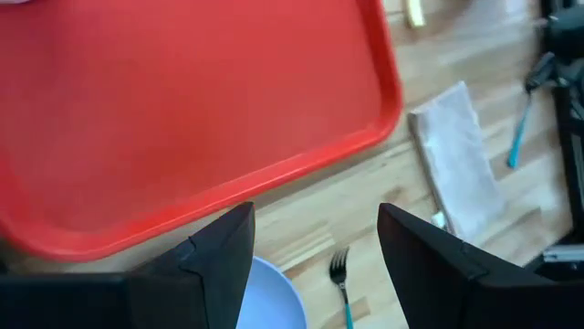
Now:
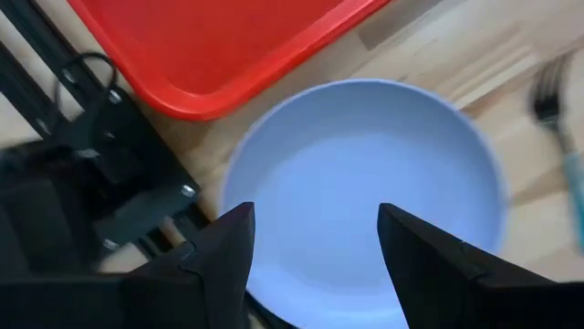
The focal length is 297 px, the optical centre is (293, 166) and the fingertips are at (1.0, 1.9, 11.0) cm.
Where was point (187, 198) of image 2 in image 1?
out of view
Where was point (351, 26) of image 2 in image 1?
[237, 201]
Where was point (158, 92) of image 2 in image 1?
[26, 228]
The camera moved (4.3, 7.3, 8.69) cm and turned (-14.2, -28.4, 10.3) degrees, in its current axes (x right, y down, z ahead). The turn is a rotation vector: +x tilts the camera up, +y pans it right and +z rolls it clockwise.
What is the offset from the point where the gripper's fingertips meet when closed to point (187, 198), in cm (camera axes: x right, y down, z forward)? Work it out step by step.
Same point in image 1: out of view, so can't triangulate
Depth by eye ≈ 27.8 cm
Right of the camera = (x - centre x) × depth / focal length = (187 - 293) × 27.8 / 297 = -9.9 cm
Down from the camera = (y - centre y) × depth / focal length = (198 - 166) × 27.8 / 297 = 3.0 cm
From the fingertips = (right, down, depth) - fingertips = (-9.9, 3.0, 27.8) - (1.0, 1.9, 11.0) = (-10.9, 1.1, 16.8) cm
Between the fingers? no
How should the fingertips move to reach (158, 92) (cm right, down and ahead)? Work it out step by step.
Same point in image 1: (26, 228)
Lens distortion: small
With the camera's turn undone = (26, 228) rotated by (14.2, 28.4, -10.3) degrees = (230, 171)
Parallax in y = 171 - 92 = 79 px
Pixels from centre = 171 - 166 = 5 px
Depth = (focal length × move down - pixels from centre × move ahead) / parallax = (297 × 7.3 - 5 × 8.69) / 79 = (2168.1 - 43.45) / 79 = 2124.65 / 79 = 26.9 cm
Right of the camera ≈ -12.5 cm
Down from the camera ≈ -6.8 cm
From the fingertips = (right, down, depth) - fingertips = (-12.5, -6.8, 26.9) - (1.0, 1.9, 11.0) = (-13.5, -8.7, 15.9) cm
Between the fingers? no
